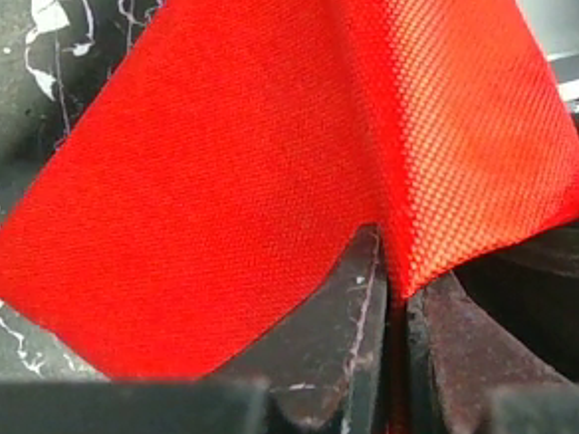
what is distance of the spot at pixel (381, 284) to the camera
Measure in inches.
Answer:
4.4 in
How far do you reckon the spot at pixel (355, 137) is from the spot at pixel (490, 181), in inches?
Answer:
1.3 in
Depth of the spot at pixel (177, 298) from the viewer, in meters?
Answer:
0.184 m
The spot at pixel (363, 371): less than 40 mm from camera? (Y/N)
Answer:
N
